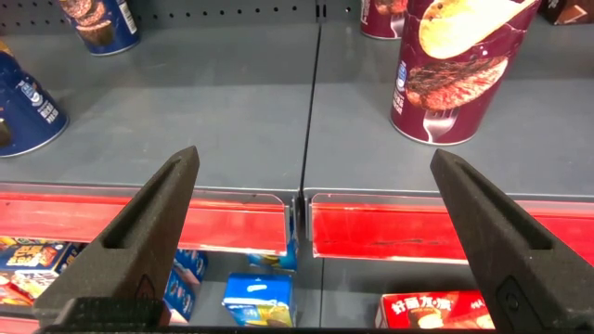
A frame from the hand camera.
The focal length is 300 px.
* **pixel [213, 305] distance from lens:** 54.2 cm
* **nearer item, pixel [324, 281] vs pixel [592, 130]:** Pixel [592, 130]
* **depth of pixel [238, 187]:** 21.4 cm
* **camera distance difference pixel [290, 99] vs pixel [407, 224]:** 8.6 cm
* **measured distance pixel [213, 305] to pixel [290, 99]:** 43.2 cm
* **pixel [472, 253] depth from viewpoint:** 9.5 cm
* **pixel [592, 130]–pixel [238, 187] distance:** 26.1 cm
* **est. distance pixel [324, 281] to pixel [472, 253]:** 51.2 cm
